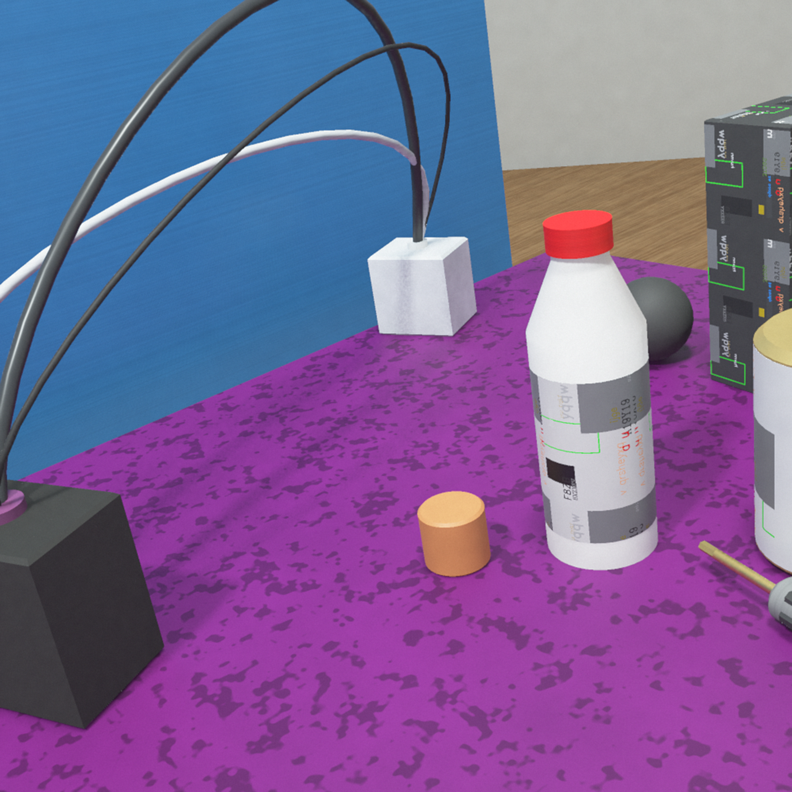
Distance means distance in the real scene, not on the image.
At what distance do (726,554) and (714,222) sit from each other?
235mm

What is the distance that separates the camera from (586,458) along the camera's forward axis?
47.7 cm

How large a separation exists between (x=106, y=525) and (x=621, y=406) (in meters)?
0.232

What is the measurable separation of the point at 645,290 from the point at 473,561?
10.40 inches

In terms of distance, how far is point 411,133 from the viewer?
0.747 meters

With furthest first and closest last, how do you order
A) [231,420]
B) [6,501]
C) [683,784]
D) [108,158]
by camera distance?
[231,420] → [108,158] → [6,501] → [683,784]

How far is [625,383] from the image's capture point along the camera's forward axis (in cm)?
46.4

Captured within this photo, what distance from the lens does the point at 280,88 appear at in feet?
2.750

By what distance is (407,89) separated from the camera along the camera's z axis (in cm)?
71.9

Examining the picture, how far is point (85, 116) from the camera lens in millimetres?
741

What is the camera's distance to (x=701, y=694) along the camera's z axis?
415mm

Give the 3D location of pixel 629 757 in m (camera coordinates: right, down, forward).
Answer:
(0.087, 0.135, 0.390)

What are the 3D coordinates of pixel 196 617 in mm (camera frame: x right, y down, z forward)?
(-98, 109, 515)

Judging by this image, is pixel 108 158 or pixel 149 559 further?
pixel 149 559

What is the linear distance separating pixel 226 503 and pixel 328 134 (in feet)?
0.819

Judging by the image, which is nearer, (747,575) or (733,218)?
(747,575)

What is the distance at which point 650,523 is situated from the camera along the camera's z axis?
1.646 ft

